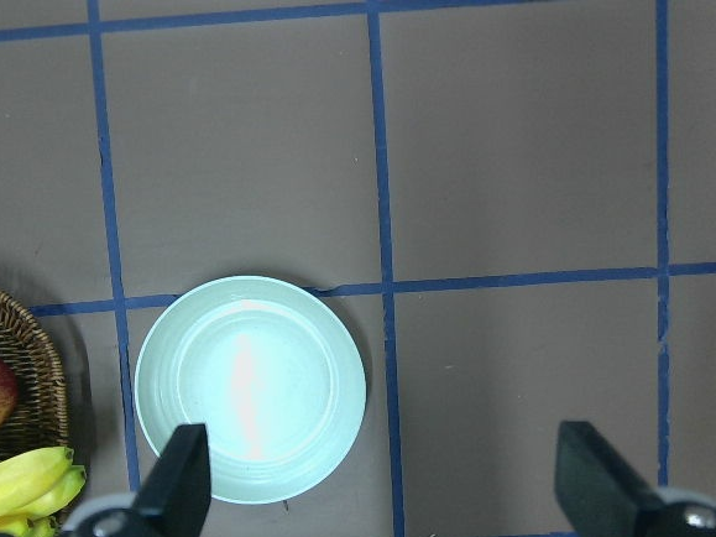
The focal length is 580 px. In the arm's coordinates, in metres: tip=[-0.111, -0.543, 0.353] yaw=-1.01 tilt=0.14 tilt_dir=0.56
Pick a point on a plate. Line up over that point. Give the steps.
Plate: pixel (249, 358)
Spot straight below the gripper: (363, 313)
Error right in the image: about -0.101 m
Error up in the image: about -0.038 m
Image right, in the arm's axes = (cos(yaw), sin(yaw)) = (cos(-1.01), sin(-1.01)) = (0.532, -0.847)
Image up, in the arm's axes = (-sin(yaw), cos(yaw)) = (0.847, 0.532)
Move = error right * image right + error up * image up = -0.101 * (0.532, -0.847) + (-0.038) * (0.847, 0.532) = (-0.086, 0.065) m
Goal = tip + move = (-0.111, -0.543) + (-0.086, 0.065) = (-0.197, -0.478) m
Length of the move = sqrt((-0.086)^2 + 0.065^2) = 0.108 m
Lined up to begin with (within 0.02 m)? 0.108 >= 0.02, so no
